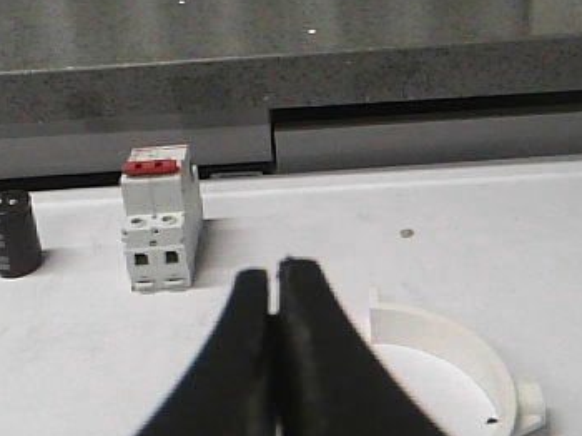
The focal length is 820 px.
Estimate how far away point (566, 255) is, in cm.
47.9
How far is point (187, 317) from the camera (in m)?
0.456
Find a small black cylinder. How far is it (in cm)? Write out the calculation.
Position in the image: (7, 218)
Edges: (1, 192), (20, 275)
Apparent size = √((20 - 1)² + (275 - 192)²) = 85 px
Real size ≈ 5.2 cm
Depth = focal length × real size / apparent size = 820 × 5.2 / 85 = 50.2 cm
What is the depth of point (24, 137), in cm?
59.0
